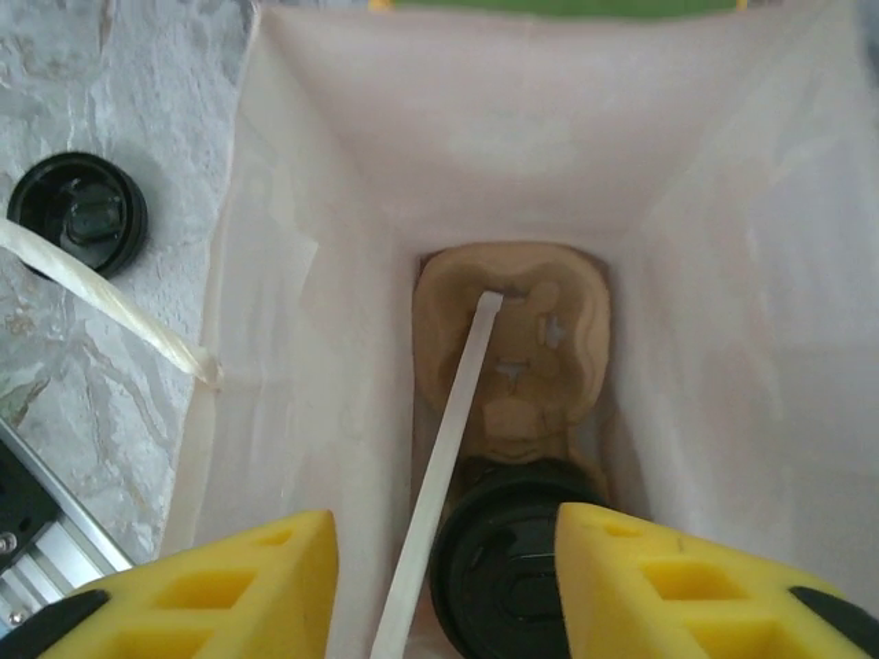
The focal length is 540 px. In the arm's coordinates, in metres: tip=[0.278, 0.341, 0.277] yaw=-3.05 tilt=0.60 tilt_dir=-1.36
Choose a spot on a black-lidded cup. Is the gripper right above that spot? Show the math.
Black-lidded cup: at (515, 570)
Where the gripper would land: (478, 451)
Offset right in the image ≈ 0.015 m
Offset up in the image ≈ -0.043 m
Image right, in the arm's axes = (cos(yaw), sin(yaw)) = (cos(-3.05), sin(-3.05)) = (-0.996, -0.091)
Image up, in the arm's axes = (-sin(yaw), cos(yaw)) = (0.091, -0.996)
Move = offset right · image right + offset up · image up = 0.015 · (-0.996, -0.091) + (-0.043) · (0.091, -0.996) = (-0.019, 0.041) m
Goal = tip + move = (0.278, 0.341) + (-0.019, 0.041) = (0.259, 0.382) m
Distance to move = √((-0.019)² + 0.041²) = 0.045 m
Lined up (within 0.02 m)? 0.045 ≥ 0.02, so no
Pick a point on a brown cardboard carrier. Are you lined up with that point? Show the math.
Brown cardboard carrier: at (515, 330)
Where the gripper would land: (478, 451)
Offset right in the image ≈ 0.025 m
Offset up in the image ≈ 0.072 m
Image right, in the arm's axes = (cos(yaw), sin(yaw)) = (cos(-3.05), sin(-3.05)) = (-0.996, -0.091)
Image up, in the arm's axes = (-sin(yaw), cos(yaw)) = (0.091, -0.996)
Move = offset right · image right + offset up · image up = 0.025 · (-0.996, -0.091) + 0.072 · (0.091, -0.996) = (-0.018, -0.074) m
Goal = tip + move = (0.278, 0.341) + (-0.018, -0.074) = (0.260, 0.267) m
Distance to move = √((-0.018)² + (-0.074)²) = 0.076 m
Lined up (within 0.02 m)? 0.076 ≥ 0.02, so no
